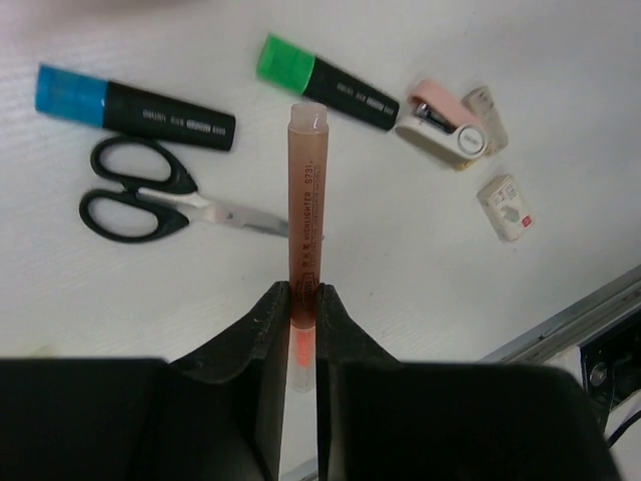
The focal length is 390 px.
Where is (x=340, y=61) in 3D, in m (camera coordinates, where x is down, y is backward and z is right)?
(-0.128, -0.271, 0.016)

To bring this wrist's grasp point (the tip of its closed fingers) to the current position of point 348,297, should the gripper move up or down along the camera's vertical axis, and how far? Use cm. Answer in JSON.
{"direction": "down", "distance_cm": 2.3}

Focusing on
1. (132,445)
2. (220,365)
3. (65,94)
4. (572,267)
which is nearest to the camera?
(132,445)

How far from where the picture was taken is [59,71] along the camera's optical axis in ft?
0.667

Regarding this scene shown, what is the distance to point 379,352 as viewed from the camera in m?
0.084

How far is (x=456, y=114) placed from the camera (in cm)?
28.2

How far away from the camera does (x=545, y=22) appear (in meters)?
0.329

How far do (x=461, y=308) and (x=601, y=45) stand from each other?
0.903 ft

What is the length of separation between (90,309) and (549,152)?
397 millimetres

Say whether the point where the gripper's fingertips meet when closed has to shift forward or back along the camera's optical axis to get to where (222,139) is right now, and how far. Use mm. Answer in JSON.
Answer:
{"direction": "forward", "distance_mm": 92}

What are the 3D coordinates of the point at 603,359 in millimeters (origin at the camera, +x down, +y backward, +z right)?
(129, -442, 328)

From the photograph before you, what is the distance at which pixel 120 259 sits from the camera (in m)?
0.244

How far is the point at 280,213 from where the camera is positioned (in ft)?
0.908

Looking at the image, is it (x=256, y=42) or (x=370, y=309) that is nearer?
(x=256, y=42)

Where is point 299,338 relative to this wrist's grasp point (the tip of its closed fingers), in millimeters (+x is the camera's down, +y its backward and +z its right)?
(18, -1, -1)

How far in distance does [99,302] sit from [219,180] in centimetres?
10.7

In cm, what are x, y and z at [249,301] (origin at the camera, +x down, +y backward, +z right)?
(3.9, -28.1, -4.8)

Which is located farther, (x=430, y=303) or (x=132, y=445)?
(x=430, y=303)

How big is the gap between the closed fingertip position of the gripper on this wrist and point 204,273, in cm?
13.5

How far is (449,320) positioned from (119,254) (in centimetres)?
27.5

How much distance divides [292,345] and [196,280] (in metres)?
0.130

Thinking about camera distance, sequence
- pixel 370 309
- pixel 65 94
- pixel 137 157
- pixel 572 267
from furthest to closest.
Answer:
1. pixel 572 267
2. pixel 370 309
3. pixel 137 157
4. pixel 65 94

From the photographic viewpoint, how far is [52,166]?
221mm

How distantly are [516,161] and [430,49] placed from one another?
13.0 centimetres

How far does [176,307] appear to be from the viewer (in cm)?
26.2

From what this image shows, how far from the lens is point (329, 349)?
0.085 metres

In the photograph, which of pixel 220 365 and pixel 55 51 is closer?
pixel 220 365
